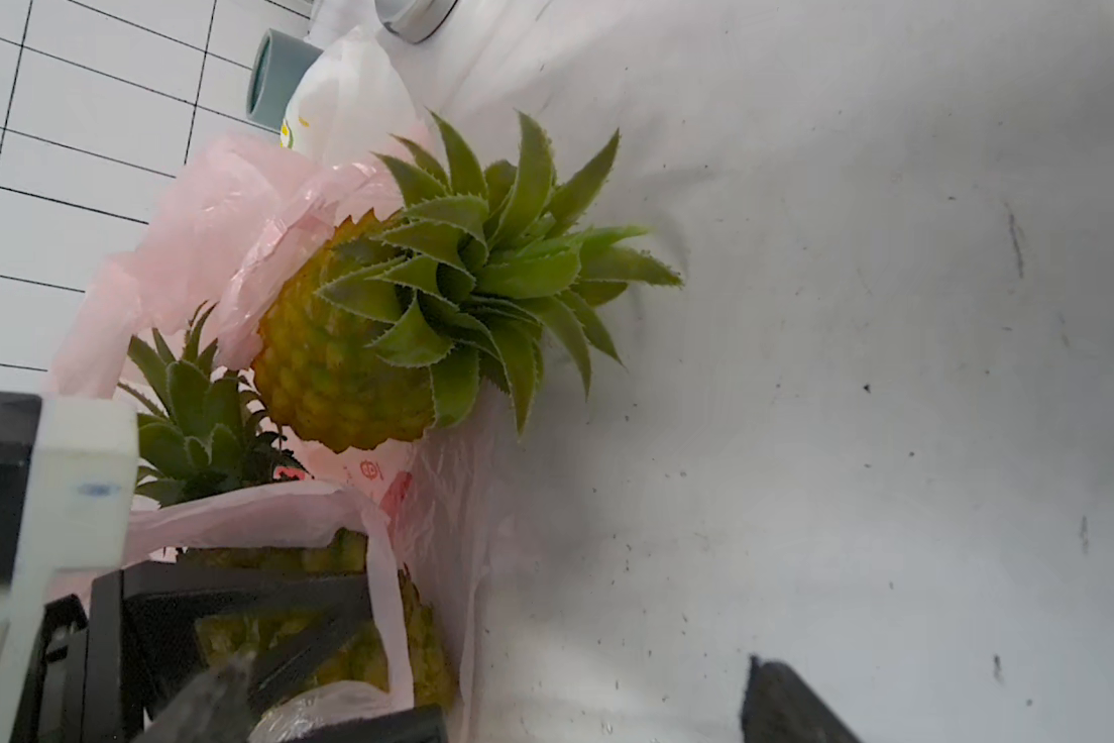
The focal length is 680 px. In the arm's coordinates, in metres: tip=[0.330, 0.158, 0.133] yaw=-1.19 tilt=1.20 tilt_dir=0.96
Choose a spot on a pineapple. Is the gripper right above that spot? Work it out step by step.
Pineapple: at (333, 362)
Where the gripper would land: (907, 690)
Gap right in the picture ≈ -0.153 m
Gap up in the picture ≈ 0.102 m
Picture right, in the arm's axes = (cos(yaw), sin(yaw)) = (cos(-1.19), sin(-1.19)) = (0.372, -0.928)
Picture up, in the arm's axes = (-sin(yaw), cos(yaw)) = (0.928, 0.372)
Move = gap right × picture right + gap up × picture up = -0.153 × (0.372, -0.928) + 0.102 × (0.928, 0.372) = (0.038, 0.180) m
Target = tip + move = (0.330, 0.158) + (0.038, 0.180) = (0.368, 0.338) m
Length of the move = √(0.038² + 0.180²) = 0.184 m
Lined up (within 0.02 m)? 0.184 ≥ 0.02, so no
